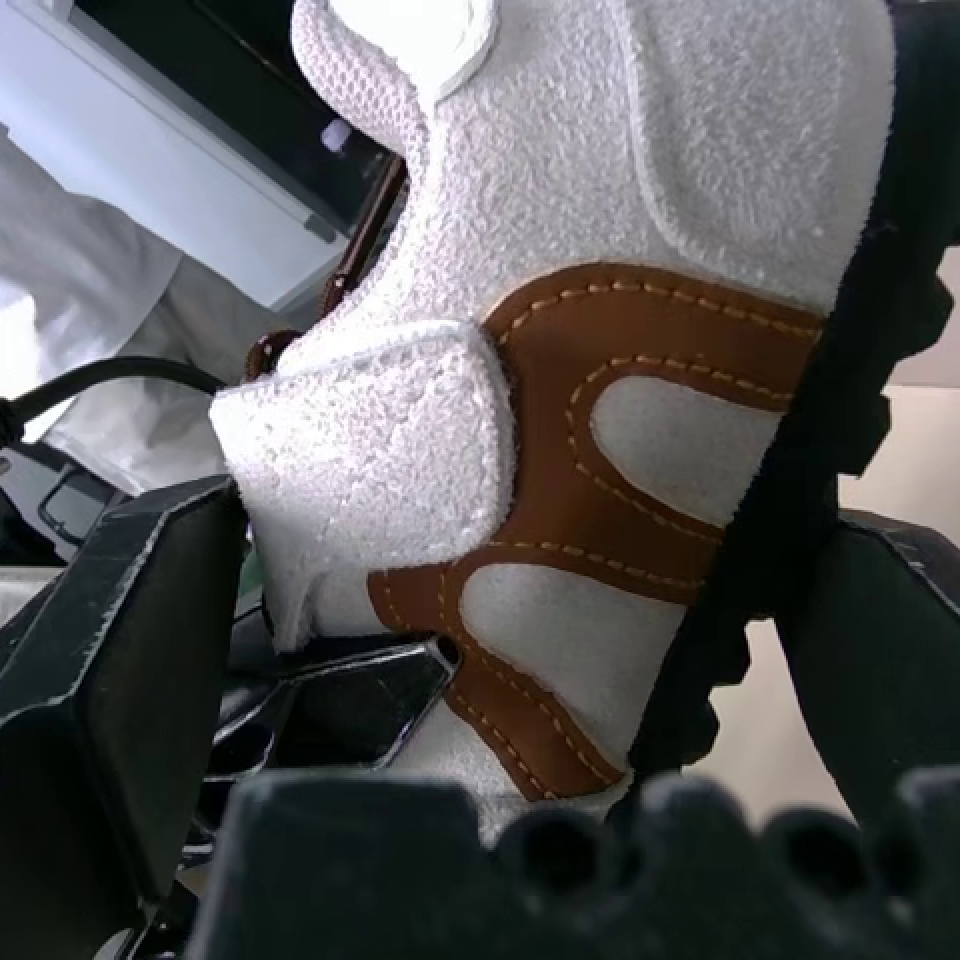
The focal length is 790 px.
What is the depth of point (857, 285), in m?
0.078
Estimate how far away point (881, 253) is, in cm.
7.7
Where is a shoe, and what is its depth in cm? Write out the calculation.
Location: (559, 449)
Edges: (310, 332), (877, 447)
Apparent size = sqrt((877 - 310)**2 + (447 - 332)**2) = 579 px
True size ~ 6.3 cm
Distance = focal length * true size / apparent size = 790 * 6.3 / 579 = 8.6 cm
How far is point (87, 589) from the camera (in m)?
0.065
